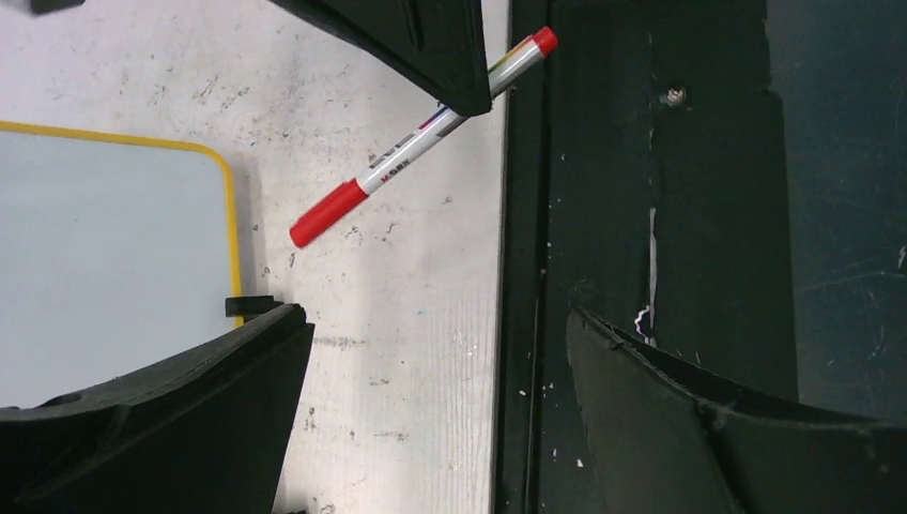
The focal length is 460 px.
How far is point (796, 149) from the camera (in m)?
0.26
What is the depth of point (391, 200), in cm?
32.8
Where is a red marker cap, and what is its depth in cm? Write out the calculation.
Location: (348, 195)
Opposite edges: (292, 240), (359, 187)
Apparent size = √((359 - 292)² + (240 - 187)²) = 85 px
Real size ≈ 3.9 cm
Distance = focal length · real size / apparent size = 460 · 3.9 / 85 = 21.1 cm
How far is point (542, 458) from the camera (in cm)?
27.1
